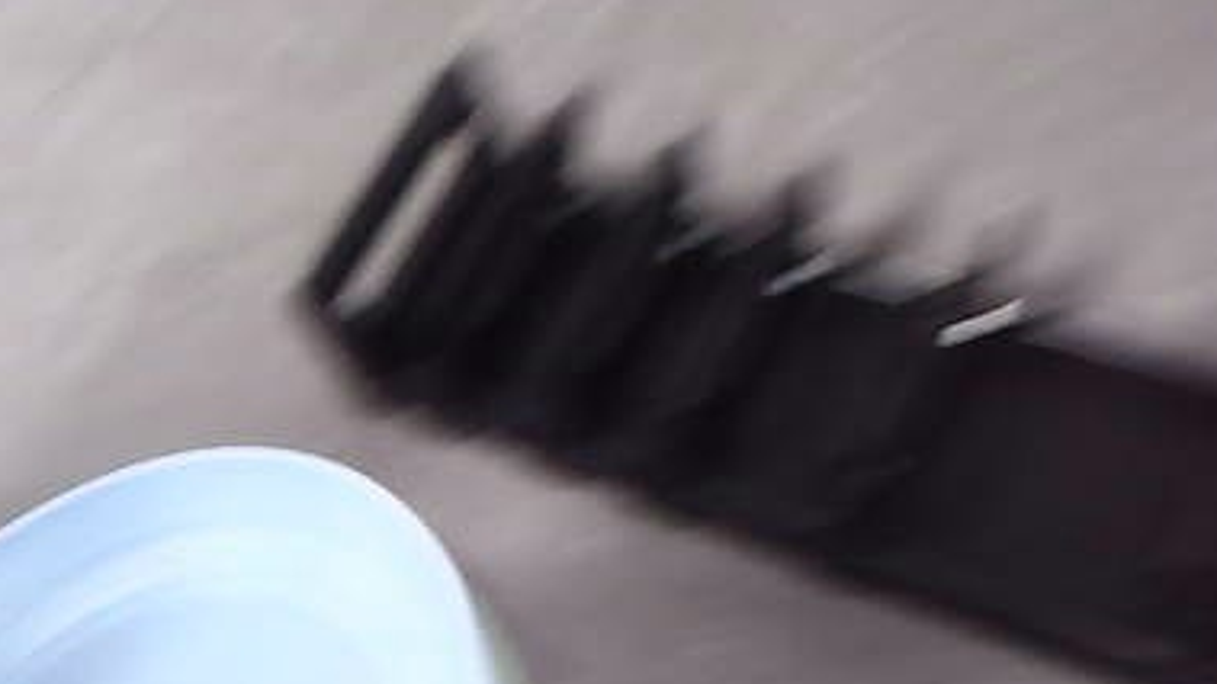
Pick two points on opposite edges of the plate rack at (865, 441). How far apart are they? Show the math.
True size ≈ 12.2 cm
Edge pixels: (865, 589), (988, 272)
Apparent size = √((988 − 865)² + (589 − 272)²) = 340 px
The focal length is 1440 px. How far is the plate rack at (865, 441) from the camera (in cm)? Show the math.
Depth = focal length × true size ÷ apparent size = 1440 × 12.2 ÷ 340 = 51.7 cm
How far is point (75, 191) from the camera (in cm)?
67.7
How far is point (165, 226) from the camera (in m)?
0.654
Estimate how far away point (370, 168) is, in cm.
63.4
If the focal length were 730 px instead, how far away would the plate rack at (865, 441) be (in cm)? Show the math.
Depth = focal length × true size ÷ apparent size = 730 × 12.2 ÷ 340 = 26.2 cm
